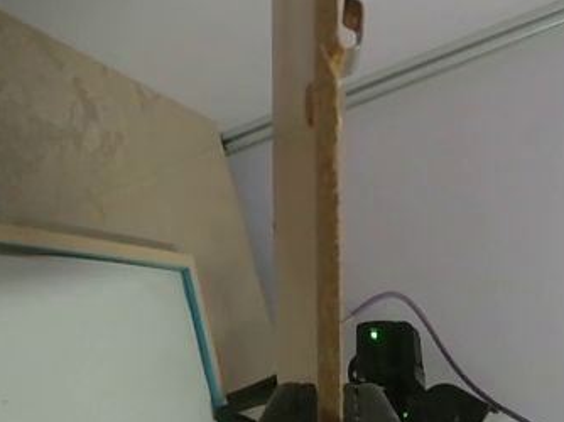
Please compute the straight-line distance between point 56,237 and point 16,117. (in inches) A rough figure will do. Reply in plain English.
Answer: Looks like 4 inches.
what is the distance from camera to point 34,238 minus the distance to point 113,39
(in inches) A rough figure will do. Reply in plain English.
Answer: Roughly -6 inches.
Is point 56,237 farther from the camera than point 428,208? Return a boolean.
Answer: False
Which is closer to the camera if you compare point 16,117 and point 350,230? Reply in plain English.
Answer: Point 16,117.
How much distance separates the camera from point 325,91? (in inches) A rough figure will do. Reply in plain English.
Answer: About 3 inches.
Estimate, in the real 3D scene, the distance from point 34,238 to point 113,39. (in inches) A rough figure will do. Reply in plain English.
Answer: Close to 10 inches.
